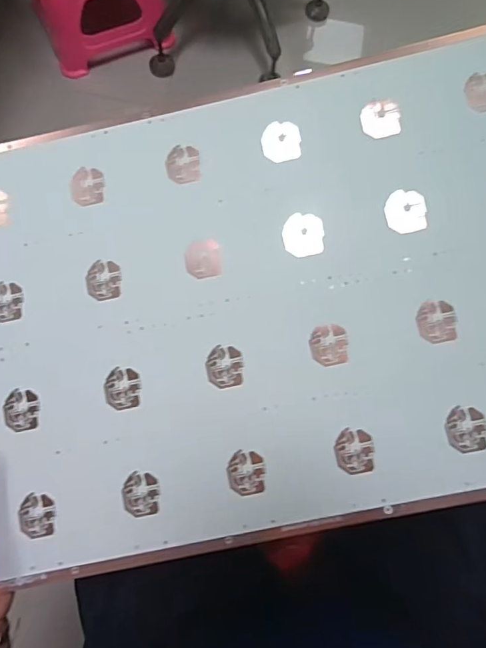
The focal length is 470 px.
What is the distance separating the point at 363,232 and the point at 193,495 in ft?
0.66

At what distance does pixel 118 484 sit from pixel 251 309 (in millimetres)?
142

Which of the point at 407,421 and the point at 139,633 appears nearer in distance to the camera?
the point at 407,421

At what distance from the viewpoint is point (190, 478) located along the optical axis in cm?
31.0

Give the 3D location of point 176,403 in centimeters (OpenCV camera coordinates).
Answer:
(-4.4, 5.1, 31.2)

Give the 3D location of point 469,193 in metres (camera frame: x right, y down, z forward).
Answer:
(0.148, -0.086, 0.302)

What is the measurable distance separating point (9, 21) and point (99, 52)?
236 mm

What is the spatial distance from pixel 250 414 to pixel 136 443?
7.7 centimetres

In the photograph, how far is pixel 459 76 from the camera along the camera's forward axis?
0.30m

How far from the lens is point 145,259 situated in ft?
1.04

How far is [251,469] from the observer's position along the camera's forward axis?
0.31 m

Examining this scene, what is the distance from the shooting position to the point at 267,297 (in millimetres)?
312

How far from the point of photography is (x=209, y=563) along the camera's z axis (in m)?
0.41

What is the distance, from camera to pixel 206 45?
103.2cm

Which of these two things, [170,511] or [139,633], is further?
[139,633]

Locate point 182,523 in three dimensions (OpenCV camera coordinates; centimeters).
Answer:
(-3.8, 12.6, 31.0)

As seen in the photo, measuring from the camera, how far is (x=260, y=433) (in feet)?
1.01

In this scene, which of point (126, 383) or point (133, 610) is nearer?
point (126, 383)

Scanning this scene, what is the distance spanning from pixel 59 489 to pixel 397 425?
8.72 inches

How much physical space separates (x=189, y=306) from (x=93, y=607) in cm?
31.1

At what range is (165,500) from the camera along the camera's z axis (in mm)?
311
